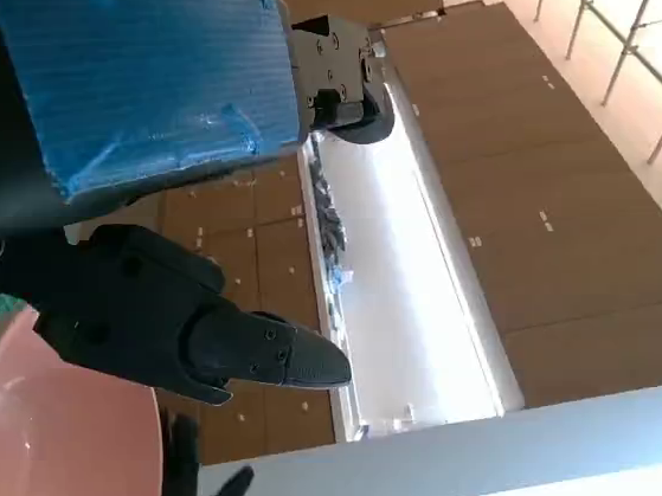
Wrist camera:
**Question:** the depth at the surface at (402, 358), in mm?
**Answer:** 2143

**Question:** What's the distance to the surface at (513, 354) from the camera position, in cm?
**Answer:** 171.2

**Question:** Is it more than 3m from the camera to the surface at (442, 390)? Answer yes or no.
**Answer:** No

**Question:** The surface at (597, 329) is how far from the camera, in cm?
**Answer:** 170.6

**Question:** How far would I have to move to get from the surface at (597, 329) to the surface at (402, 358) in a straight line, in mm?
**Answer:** 805

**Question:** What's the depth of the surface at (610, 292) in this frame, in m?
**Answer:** 1.784

